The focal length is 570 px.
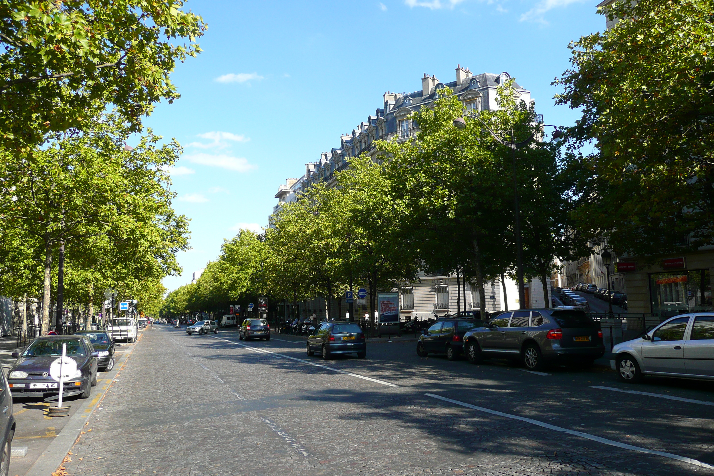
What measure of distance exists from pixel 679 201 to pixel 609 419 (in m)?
9.47

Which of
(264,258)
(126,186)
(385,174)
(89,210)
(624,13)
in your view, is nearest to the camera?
(624,13)

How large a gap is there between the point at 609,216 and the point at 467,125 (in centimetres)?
1091

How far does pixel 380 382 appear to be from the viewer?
13586mm

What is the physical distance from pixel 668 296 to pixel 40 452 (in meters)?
28.7

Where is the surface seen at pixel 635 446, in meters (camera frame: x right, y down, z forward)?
(3.26, 2.45, 6.63)

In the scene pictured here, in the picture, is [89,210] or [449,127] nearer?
[89,210]

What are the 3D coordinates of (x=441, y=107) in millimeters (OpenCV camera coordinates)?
(4150, -6396, 27656)

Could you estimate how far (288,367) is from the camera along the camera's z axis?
18.6 m

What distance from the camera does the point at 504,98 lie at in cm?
2644

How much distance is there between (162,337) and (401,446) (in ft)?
179

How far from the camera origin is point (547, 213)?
81.0 feet

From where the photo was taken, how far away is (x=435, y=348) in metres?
20.4

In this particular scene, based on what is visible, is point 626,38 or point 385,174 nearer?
point 626,38

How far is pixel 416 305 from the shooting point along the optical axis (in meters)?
53.1

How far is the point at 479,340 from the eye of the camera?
17766mm

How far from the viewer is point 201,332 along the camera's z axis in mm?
66312

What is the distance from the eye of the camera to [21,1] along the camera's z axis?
798cm

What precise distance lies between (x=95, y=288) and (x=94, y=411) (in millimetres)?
36066

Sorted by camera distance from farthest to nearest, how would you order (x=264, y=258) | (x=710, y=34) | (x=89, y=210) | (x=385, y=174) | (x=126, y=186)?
(x=264, y=258) > (x=385, y=174) > (x=126, y=186) > (x=89, y=210) > (x=710, y=34)

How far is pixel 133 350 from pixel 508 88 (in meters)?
27.1

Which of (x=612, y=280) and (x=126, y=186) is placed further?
(x=612, y=280)

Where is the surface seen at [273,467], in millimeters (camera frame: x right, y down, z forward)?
(-931, 2563, 6320)
